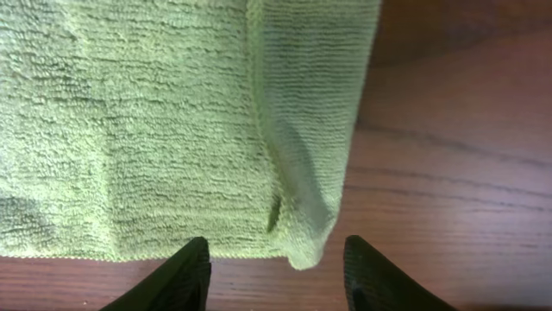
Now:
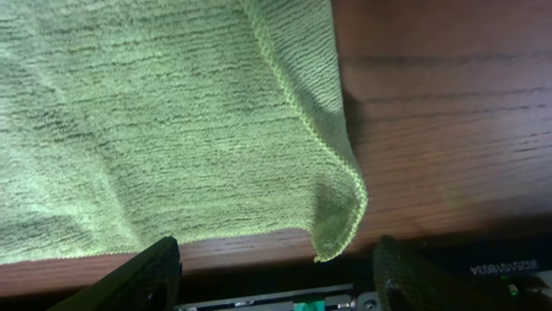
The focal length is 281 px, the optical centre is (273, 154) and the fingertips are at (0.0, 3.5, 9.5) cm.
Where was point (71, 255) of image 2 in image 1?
[16, 253]
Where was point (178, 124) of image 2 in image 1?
[211, 112]
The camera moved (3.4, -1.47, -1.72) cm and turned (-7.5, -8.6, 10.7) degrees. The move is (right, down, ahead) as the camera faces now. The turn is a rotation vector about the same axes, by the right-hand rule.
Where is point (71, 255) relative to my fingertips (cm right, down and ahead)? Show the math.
Same point in image 1: (16, 253)
Lens distortion: small
With the camera's turn undone = (16, 253) rotated by (7.5, 8.6, -10.7) degrees = (108, 241)
Parallax in x = 108 − 71 = 37 px
Pixels from centre = 108 − 273 = -165 px
Depth = (focal length × move right − pixels from centre × move ahead) / parallax = (281 × 3.4 − (-165) × (-1.72)) / 37 = (955.4 − 283.8) / 37 = 671.6 / 37 = 18.2 cm
Right of the camera ≈ -13.3 cm
Down from the camera ≈ 6.6 cm
From the fingertips = (right, down, depth) − fingertips = (-13.3, 6.6, 18.2) − (0.0, 3.5, 9.5) = (-13.3, 3.1, 8.7) cm
Would the fingertips close on that exact spot? no
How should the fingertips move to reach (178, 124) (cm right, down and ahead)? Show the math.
Same point in image 1: (211, 112)
Lens distortion: small
With the camera's turn undone = (211, 112) rotated by (7.5, 8.6, -10.7) degrees = (243, 84)
Parallax in x = 243 − 178 = 65 px
Pixels from centre = 243 − 273 = -30 px
Depth = (focal length × move right − pixels from centre × move ahead) / parallax = (281 × 3.4 − (-30) × (-1.72)) / 65 = (955.4 − 51.6) / 65 = 903.8 / 65 = 13.9 cm
Right of the camera = (x − centre x) × depth / focal length = (178 − 273) × 13.9 / 281 = -4.7 cm
Down from the camera = (y − centre y) × depth / focal length = (124 − 154) × 13.9 / 281 = -1.5 cm
From the fingertips = (right, down, depth) − fingertips = (-4.7, -1.5, 13.9) − (0.0, 3.5, 9.5) = (-4.7, -5.0, 4.4) cm
Would the fingertips close on that exact spot? no
